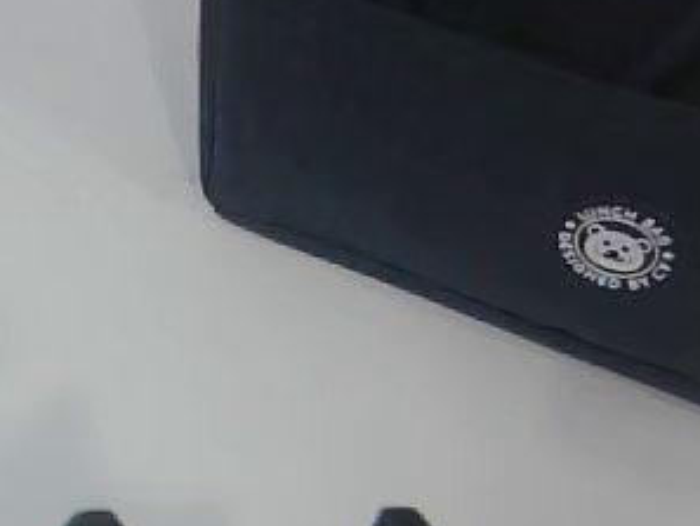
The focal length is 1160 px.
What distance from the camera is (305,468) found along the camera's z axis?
0.35 metres

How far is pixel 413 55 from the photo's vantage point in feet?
1.04

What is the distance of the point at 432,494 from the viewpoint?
34.7cm

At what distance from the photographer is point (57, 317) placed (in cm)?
37.5

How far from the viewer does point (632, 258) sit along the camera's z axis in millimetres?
338

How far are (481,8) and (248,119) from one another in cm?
8.5

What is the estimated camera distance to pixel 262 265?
39.5cm

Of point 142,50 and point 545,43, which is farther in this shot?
point 142,50

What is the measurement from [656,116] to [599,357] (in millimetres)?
97

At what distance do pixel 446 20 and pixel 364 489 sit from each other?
137 mm

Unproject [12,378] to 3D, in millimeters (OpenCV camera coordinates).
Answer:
(-107, 37, 359)

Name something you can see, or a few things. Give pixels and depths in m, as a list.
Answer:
- lunch bag (599, 67): 0.306 m

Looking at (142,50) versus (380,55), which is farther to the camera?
(142,50)

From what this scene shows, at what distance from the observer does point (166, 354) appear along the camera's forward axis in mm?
369

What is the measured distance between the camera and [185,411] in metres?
0.36

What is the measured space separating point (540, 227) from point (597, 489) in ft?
0.26

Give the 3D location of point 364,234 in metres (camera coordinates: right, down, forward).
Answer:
(0.004, -0.009, 0.378)
